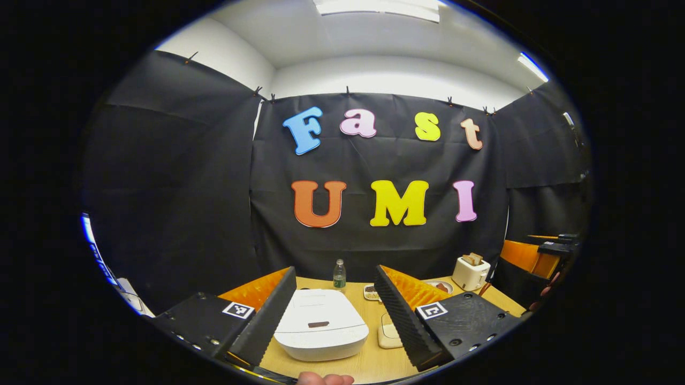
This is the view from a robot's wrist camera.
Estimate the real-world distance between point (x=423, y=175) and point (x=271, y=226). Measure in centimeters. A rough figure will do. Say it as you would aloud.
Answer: ninety-two centimetres
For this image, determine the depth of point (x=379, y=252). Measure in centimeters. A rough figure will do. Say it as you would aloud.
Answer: eighty-eight centimetres
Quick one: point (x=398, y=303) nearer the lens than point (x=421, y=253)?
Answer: yes
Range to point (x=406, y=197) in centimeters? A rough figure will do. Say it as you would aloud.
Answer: eighty-nine centimetres
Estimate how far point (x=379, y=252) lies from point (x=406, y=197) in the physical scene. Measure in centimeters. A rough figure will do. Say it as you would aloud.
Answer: thirty-seven centimetres
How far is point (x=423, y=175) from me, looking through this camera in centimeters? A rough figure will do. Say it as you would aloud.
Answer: eighty-eight centimetres
